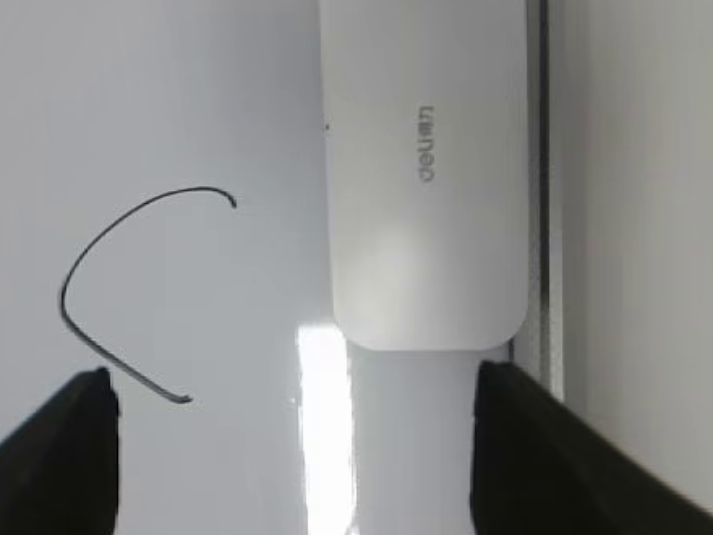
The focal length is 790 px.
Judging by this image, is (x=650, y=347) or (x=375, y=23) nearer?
(x=375, y=23)

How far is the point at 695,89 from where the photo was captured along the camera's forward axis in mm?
278

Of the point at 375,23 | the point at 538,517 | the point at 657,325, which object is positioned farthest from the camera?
the point at 657,325

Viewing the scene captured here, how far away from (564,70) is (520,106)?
0.128ft

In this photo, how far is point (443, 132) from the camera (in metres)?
0.248

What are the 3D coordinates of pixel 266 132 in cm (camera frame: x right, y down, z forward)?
(-3.1, -4.7, 27.1)

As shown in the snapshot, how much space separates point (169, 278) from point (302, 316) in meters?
0.049

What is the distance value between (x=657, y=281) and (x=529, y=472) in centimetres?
20.5

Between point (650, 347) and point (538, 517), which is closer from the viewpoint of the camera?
point (538, 517)

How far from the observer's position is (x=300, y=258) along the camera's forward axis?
27.6 cm

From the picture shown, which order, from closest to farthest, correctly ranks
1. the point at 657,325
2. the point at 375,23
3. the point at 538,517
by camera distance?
the point at 538,517 < the point at 375,23 < the point at 657,325

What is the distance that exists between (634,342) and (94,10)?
0.220 metres

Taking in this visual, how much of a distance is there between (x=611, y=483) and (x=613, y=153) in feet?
0.690

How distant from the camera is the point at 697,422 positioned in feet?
0.959

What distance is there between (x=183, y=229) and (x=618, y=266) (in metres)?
0.152

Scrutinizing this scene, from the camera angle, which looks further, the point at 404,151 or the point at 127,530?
the point at 127,530

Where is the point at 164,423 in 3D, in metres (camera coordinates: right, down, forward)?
(-0.070, 0.057, 0.287)

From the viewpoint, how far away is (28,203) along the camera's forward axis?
0.277 m

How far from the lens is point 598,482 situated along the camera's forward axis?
0.293ft

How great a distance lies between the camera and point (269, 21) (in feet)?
0.874

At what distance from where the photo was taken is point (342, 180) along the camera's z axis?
0.819 ft

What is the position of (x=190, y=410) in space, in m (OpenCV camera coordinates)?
(-0.060, 0.052, 0.285)

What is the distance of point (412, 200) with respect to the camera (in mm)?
250
